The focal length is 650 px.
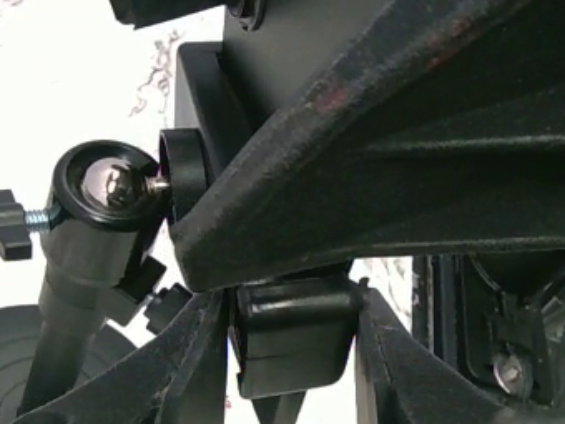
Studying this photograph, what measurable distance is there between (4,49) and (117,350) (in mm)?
208

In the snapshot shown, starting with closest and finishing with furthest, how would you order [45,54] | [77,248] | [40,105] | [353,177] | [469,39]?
[469,39], [353,177], [77,248], [40,105], [45,54]

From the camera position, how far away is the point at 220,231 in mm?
98

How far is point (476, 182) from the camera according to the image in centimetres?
10.5

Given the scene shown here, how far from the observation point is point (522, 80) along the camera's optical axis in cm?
9.1

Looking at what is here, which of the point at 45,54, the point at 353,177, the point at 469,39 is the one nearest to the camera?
the point at 469,39

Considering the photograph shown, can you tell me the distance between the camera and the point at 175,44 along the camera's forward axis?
47.1cm

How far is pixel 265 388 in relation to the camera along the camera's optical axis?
0.427ft

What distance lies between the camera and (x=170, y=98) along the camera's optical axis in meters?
0.436

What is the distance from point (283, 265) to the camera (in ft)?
0.351

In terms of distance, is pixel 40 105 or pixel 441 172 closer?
pixel 441 172

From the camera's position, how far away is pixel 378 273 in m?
0.423

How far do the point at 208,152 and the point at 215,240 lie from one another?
1.93 inches

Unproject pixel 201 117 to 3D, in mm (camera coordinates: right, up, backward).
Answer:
(-18, 21, -150)

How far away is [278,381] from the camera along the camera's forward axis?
130mm

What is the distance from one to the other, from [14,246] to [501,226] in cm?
10.0

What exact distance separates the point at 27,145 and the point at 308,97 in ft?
1.031

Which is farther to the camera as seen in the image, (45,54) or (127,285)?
(45,54)

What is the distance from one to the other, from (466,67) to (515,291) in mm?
387

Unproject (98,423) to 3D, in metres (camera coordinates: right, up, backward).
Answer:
(-0.021, -0.024, -0.076)

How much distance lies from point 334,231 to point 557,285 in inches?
14.87

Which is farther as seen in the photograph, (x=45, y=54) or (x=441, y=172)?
(x=45, y=54)

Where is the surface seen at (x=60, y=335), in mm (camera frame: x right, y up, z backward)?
(-62, -34, -185)
